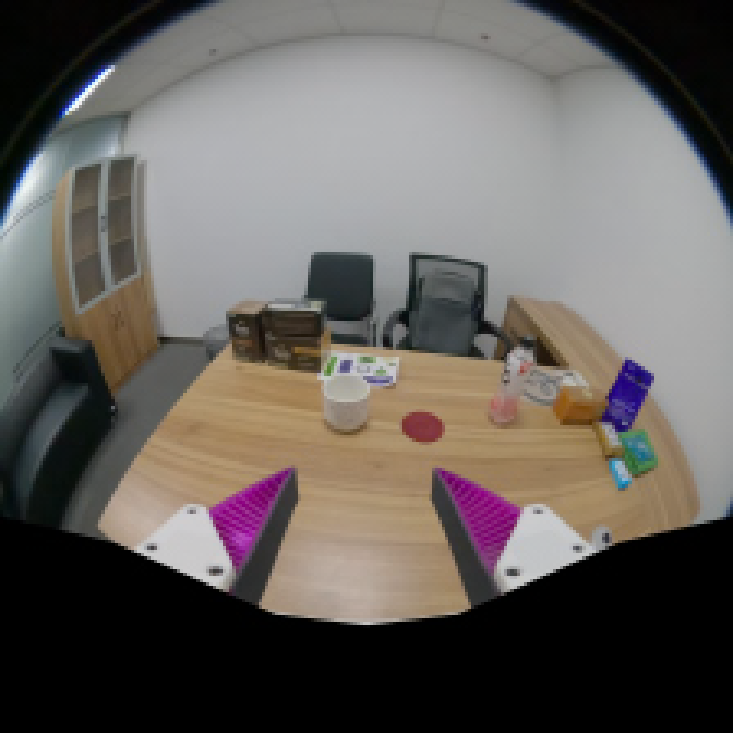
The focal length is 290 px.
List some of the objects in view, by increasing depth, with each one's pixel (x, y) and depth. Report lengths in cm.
pink plastic bottle: [518, 364], 50.6 cm
orange box: [574, 404], 54.6 cm
dark red round coaster: [423, 427], 58.0 cm
white mug: [345, 397], 59.7 cm
brown cardboard box: [279, 319], 65.6 cm
brown cardboard box: [243, 322], 67.7 cm
brown cardboard box: [309, 355], 69.5 cm
white printed paper: [374, 368], 75.6 cm
black office chair: [443, 312], 132.2 cm
black office chair: [338, 279], 157.3 cm

